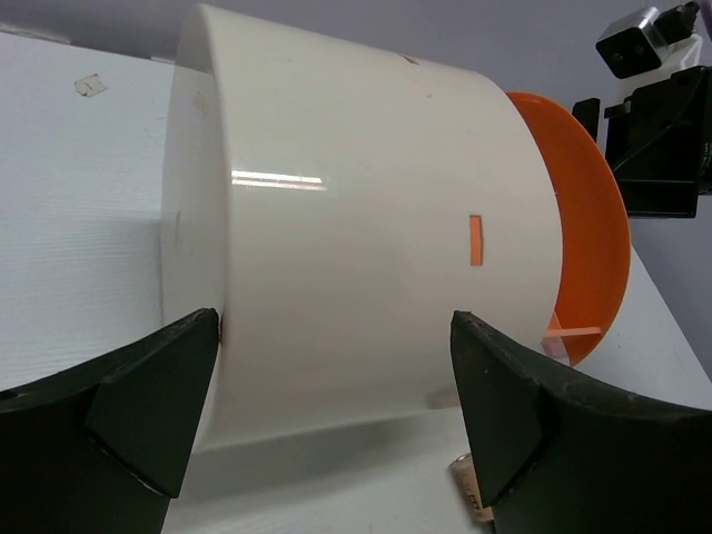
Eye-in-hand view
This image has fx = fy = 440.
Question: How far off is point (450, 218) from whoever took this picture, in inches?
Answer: 7.3 in.

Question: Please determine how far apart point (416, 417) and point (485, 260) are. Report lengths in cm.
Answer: 26.4 cm.

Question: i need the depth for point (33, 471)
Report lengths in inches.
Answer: 2.5 in.

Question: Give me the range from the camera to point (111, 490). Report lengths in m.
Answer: 0.084 m.

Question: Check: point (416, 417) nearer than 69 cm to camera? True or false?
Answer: True.

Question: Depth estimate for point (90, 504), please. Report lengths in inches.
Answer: 3.1 in.

